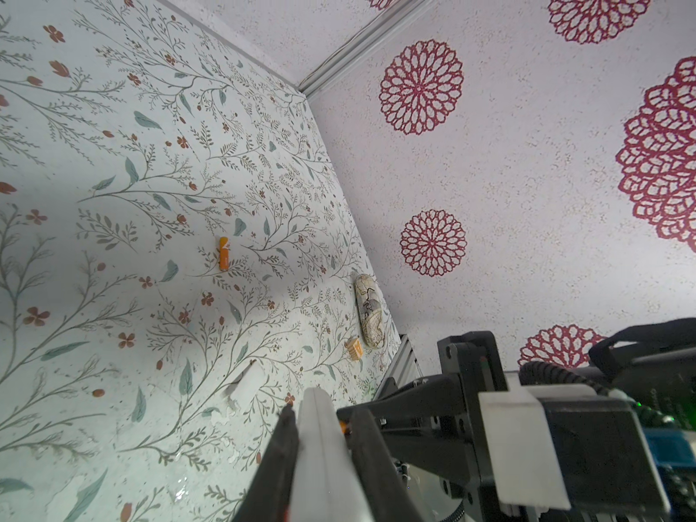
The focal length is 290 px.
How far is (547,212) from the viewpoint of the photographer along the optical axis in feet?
2.308

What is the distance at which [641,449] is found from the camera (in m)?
0.097

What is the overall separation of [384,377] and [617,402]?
0.586 metres

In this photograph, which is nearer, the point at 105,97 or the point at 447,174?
the point at 105,97

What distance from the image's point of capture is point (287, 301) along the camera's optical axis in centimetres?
45.1

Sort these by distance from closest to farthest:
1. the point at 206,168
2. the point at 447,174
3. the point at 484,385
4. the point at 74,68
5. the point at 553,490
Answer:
the point at 553,490 → the point at 484,385 → the point at 74,68 → the point at 206,168 → the point at 447,174

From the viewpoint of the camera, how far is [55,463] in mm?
185

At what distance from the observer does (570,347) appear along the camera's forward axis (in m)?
0.731

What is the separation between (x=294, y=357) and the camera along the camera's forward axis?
42.4cm

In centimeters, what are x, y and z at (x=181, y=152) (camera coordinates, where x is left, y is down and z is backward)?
(21.8, -13.2, -36.6)

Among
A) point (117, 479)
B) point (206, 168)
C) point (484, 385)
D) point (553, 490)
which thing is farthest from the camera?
point (206, 168)

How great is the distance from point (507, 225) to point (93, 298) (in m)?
0.793

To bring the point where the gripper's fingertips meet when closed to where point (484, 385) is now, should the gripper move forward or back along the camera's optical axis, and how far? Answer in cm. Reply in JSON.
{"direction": "forward", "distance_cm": 8.8}

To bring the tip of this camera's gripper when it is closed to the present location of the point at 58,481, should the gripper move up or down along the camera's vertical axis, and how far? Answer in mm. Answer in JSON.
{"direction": "down", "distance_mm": 89}

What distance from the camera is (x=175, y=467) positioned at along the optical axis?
0.810 ft

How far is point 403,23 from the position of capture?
742mm

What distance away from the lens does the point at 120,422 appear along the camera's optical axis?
0.223 m

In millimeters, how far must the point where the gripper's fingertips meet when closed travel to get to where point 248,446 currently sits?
280

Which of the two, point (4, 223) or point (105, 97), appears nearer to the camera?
point (4, 223)

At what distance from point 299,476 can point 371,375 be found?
22.58 inches

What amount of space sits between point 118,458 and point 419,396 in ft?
0.761

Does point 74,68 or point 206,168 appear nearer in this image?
point 74,68

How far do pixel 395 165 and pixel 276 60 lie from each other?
39.4 centimetres

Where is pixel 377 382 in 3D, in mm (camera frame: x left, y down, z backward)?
(-58, 238, -621)

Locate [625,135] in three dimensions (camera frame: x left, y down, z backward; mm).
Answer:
(-563, -239, -633)

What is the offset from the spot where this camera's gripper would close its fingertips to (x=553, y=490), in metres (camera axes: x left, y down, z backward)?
(-0.074, 0.020, -0.006)

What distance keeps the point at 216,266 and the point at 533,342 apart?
0.764m
